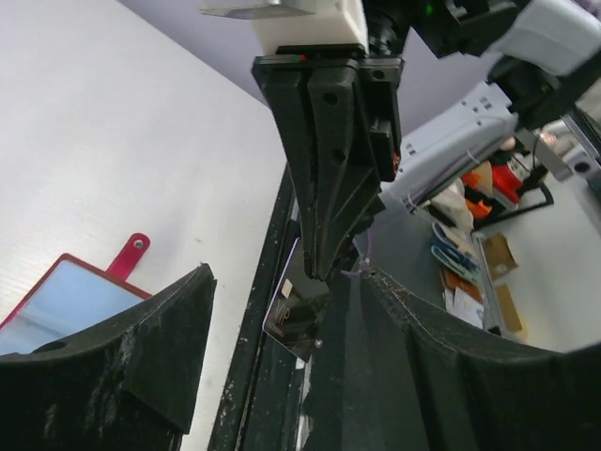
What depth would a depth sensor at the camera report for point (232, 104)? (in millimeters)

675

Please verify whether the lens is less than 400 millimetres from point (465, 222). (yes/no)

No.

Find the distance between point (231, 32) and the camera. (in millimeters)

679

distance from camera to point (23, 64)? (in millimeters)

452

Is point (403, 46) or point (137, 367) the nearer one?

point (137, 367)

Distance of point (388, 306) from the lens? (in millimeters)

100

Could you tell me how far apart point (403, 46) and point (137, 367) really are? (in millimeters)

236

